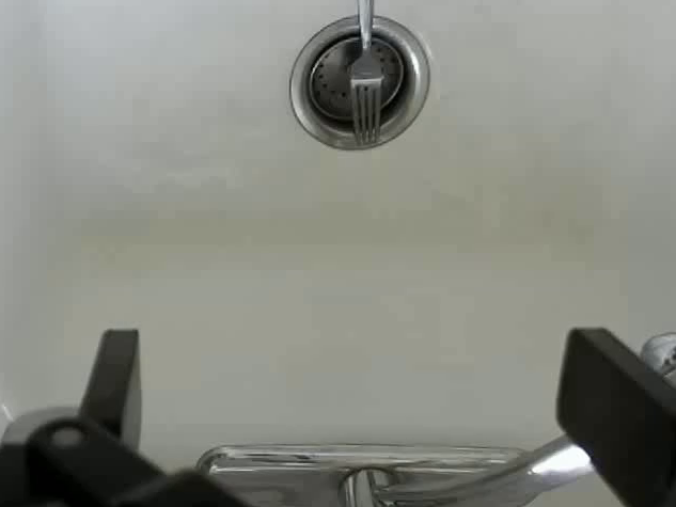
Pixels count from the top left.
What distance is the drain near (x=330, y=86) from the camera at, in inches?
around 25.8 inches
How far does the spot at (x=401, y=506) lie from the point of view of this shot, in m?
around 0.569 metres
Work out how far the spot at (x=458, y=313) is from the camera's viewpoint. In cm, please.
around 68.2 centimetres
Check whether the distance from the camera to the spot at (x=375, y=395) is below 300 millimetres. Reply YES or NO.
NO
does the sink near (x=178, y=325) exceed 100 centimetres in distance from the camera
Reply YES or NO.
NO
